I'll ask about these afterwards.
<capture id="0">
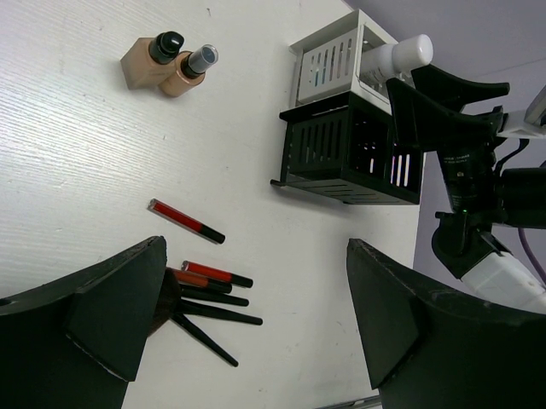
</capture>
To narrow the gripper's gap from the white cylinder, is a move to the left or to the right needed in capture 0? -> right
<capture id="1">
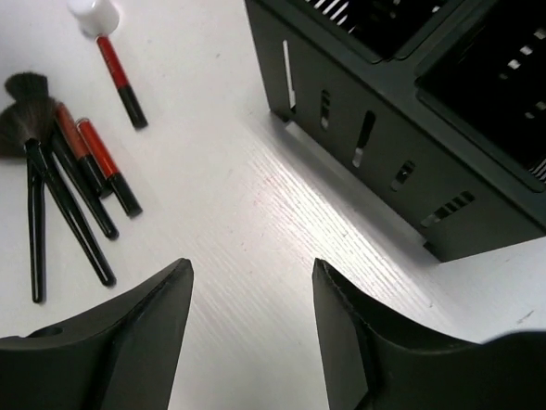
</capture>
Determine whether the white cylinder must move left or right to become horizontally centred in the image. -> right
